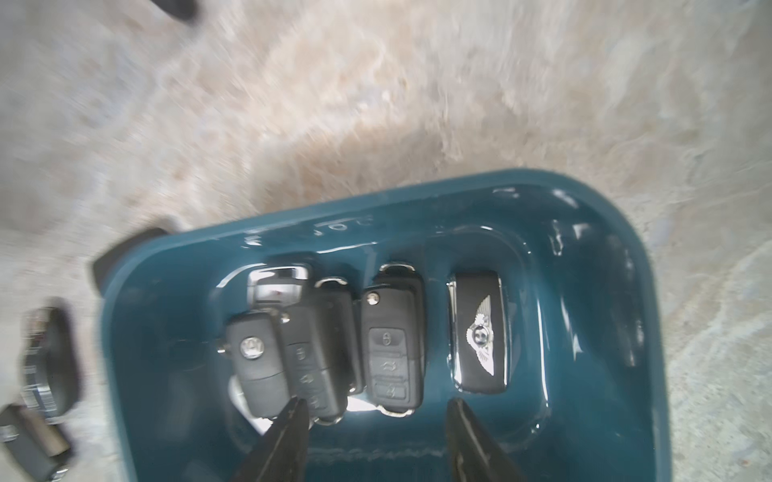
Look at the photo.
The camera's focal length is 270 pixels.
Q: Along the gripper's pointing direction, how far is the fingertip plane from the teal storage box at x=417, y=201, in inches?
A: 1.8 inches
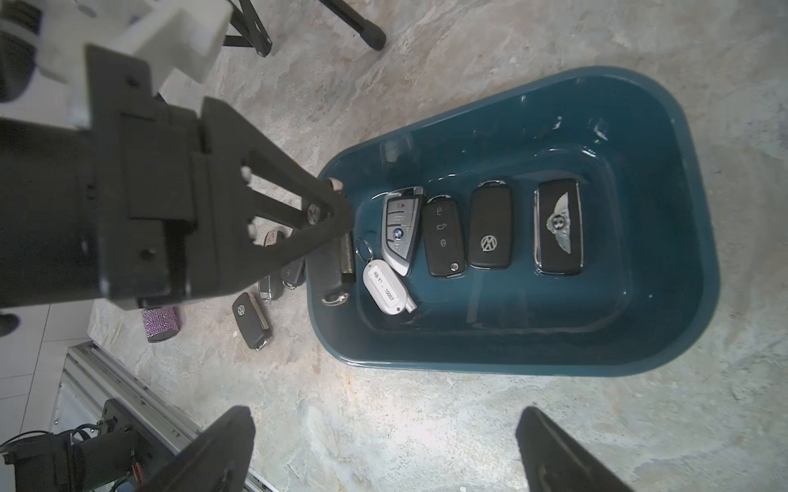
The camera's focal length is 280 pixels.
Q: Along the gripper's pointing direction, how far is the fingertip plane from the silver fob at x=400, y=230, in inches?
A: 7.1 inches
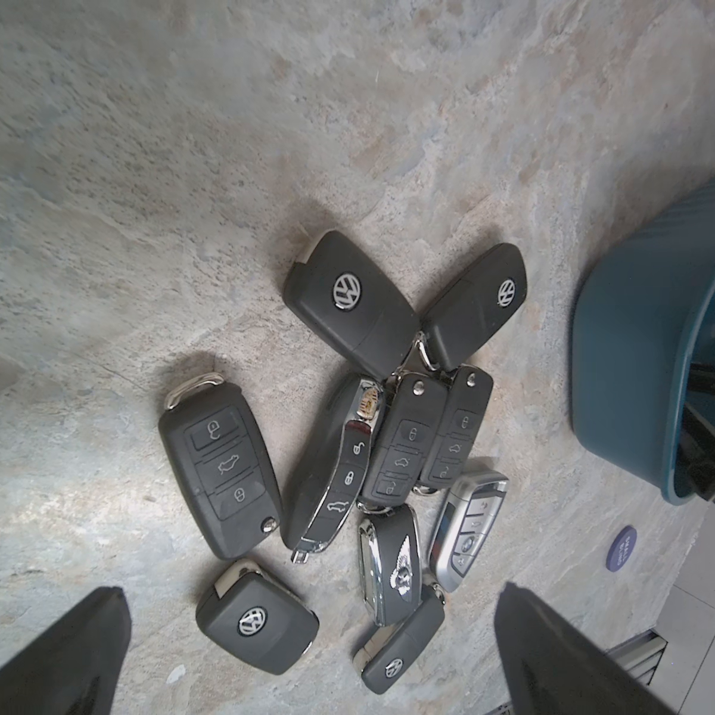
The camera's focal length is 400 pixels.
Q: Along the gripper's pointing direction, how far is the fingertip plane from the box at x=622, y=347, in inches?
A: 5.7 inches
